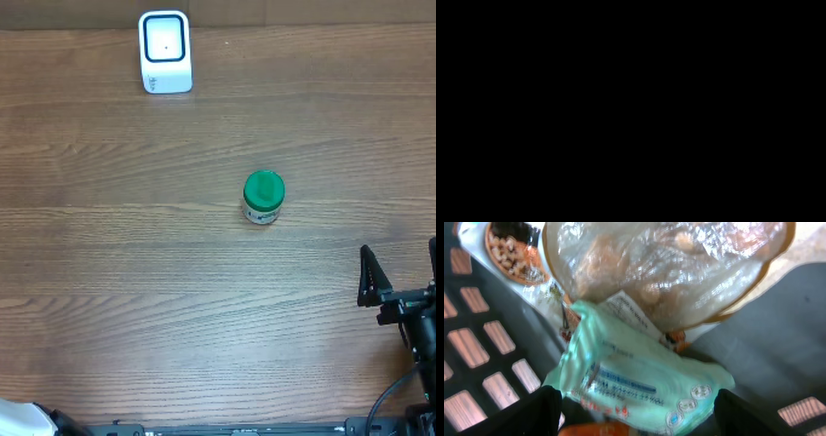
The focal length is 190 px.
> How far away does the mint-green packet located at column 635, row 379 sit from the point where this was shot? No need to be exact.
11 centimetres.
